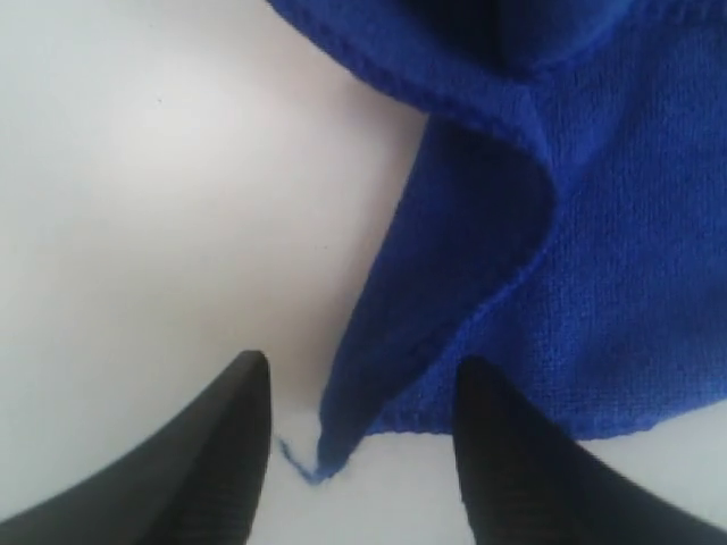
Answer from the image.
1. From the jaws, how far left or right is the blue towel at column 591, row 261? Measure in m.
Right by 0.055 m
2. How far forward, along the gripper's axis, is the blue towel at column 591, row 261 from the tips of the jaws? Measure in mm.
22 mm
